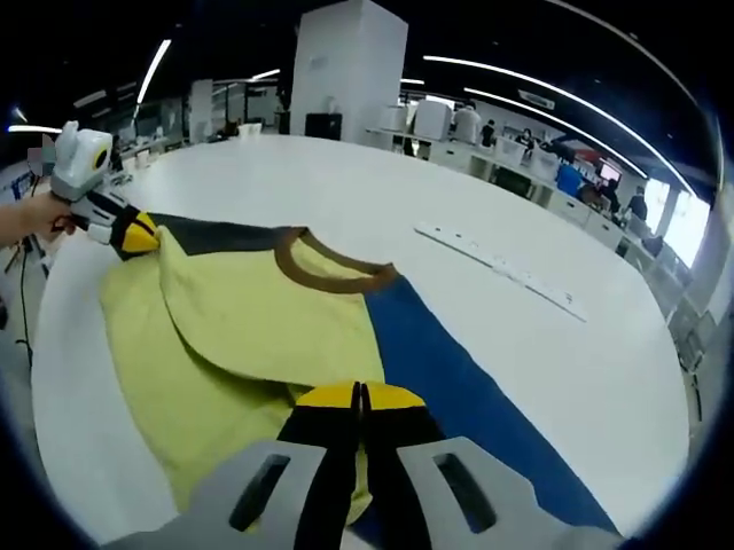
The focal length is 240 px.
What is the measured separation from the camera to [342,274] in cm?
23.9

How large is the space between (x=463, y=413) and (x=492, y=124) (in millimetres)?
6974

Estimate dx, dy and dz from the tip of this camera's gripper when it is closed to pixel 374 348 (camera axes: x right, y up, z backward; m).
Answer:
(-0.003, 0.002, -0.047)

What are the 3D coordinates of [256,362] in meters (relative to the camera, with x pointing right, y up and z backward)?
(-0.073, -0.059, -0.148)

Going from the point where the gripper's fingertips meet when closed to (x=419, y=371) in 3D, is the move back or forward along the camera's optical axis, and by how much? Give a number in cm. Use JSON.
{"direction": "forward", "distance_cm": 3.4}

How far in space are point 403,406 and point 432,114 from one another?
2.440 metres

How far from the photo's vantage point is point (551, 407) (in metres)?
0.135

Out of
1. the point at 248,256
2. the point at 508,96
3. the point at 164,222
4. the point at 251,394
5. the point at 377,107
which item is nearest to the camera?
the point at 251,394

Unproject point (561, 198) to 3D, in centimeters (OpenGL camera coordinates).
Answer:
(162.8, 63.8, -142.6)

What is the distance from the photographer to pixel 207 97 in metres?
3.400

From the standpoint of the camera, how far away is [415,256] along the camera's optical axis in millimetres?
287

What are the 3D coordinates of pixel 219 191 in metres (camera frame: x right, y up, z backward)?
(-0.289, 0.171, -0.409)

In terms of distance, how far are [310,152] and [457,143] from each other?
1.951 meters

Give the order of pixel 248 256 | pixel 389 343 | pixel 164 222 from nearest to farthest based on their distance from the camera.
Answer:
pixel 389 343 → pixel 248 256 → pixel 164 222

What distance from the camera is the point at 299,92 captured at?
2368 mm

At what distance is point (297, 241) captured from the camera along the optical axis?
277 millimetres

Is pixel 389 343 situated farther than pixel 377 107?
No

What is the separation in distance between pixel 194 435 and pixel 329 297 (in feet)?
0.519

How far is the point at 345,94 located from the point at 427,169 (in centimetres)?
220.0

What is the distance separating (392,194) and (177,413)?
0.472 metres

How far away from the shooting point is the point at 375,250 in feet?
0.946

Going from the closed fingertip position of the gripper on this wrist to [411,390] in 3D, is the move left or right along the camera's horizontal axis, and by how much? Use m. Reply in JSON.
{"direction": "right", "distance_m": 0.021}

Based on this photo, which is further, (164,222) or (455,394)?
(164,222)

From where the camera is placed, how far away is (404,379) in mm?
155

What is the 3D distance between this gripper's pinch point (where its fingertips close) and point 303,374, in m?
0.055

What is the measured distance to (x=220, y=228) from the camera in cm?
28.4
